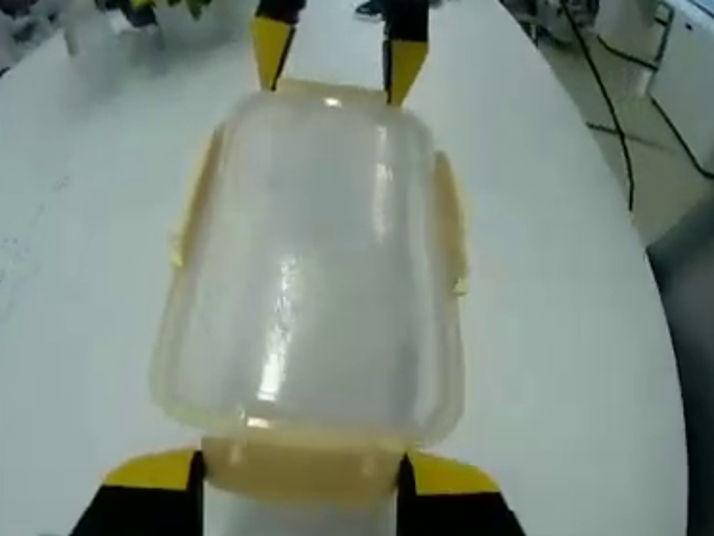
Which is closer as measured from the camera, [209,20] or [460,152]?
[460,152]

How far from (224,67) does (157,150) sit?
195 millimetres

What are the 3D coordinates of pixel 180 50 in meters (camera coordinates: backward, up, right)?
(-0.556, 0.366, -0.283)

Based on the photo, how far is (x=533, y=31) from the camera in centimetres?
243.1

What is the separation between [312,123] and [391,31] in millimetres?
69

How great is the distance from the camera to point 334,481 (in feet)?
0.387

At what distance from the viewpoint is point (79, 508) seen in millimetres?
180

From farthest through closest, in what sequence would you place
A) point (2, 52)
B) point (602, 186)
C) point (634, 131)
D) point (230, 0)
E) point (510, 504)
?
point (634, 131)
point (2, 52)
point (230, 0)
point (602, 186)
point (510, 504)

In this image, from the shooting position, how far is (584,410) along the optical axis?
233mm

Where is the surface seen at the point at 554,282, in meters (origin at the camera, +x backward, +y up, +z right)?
(-0.293, -0.011, 0.157)

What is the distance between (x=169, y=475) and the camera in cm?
8.4

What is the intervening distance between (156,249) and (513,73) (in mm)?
514

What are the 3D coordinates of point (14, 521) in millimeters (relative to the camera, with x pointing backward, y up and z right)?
(-161, -183, -231)

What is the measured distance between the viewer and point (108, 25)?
0.612 metres

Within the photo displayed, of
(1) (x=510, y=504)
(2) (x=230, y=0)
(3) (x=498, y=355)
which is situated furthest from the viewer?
(2) (x=230, y=0)

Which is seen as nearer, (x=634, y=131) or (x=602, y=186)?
(x=602, y=186)

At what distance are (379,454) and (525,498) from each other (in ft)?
0.488

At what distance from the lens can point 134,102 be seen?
455mm

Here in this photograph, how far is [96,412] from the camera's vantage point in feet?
0.725

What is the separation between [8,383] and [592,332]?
18.11 inches

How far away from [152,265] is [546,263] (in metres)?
0.320

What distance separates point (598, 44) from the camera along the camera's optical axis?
2775 mm

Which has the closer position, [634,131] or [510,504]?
[510,504]
